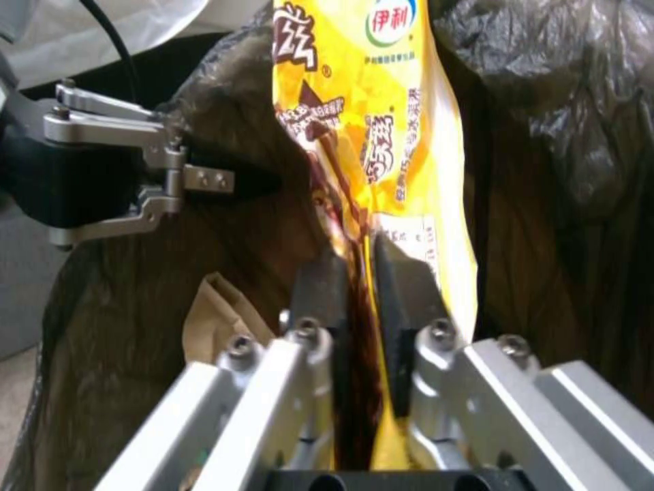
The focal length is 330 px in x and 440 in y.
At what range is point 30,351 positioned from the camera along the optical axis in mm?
543

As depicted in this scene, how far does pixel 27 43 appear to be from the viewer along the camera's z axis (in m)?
0.39

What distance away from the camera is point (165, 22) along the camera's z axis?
461 millimetres

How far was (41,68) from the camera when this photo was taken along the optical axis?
0.41 meters

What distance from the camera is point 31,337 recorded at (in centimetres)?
53.8

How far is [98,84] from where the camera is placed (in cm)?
46.4

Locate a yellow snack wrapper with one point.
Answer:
[375,137]

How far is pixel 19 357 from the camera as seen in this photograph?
1.754 ft
